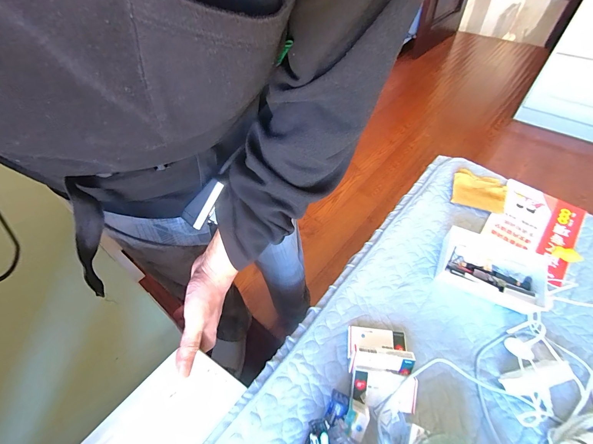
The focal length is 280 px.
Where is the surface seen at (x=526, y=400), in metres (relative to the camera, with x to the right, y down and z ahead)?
(0.459, 0.357, 0.567)

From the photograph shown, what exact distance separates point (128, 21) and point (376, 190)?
1475 mm

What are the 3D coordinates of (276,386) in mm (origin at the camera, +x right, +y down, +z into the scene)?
(-41, 338, 581)

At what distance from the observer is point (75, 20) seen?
137 mm

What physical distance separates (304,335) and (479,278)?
1.496 ft

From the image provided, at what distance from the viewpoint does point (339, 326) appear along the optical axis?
65.2 cm

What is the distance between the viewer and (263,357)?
3.482 feet

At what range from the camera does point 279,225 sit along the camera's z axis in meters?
0.33

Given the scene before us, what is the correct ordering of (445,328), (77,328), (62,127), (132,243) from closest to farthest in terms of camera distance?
1. (62,127)
2. (77,328)
3. (132,243)
4. (445,328)

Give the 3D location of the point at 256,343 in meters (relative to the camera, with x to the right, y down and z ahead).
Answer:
(-0.154, 0.467, 1.087)

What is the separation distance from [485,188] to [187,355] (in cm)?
90.6

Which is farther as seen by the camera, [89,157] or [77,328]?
[77,328]

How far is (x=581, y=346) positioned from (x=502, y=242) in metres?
0.27

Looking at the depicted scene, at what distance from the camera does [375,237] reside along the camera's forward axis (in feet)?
2.64

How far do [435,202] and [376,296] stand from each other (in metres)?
0.36

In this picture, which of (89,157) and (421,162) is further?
(421,162)

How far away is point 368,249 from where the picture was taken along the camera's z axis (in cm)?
77.7

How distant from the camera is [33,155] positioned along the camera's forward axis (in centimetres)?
22.5

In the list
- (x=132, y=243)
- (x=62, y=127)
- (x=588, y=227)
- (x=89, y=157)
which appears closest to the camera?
(x=62, y=127)

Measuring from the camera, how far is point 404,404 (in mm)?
564

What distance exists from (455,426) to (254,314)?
2.505 ft

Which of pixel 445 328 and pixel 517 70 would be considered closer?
pixel 445 328

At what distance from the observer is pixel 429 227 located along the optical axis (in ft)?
2.67
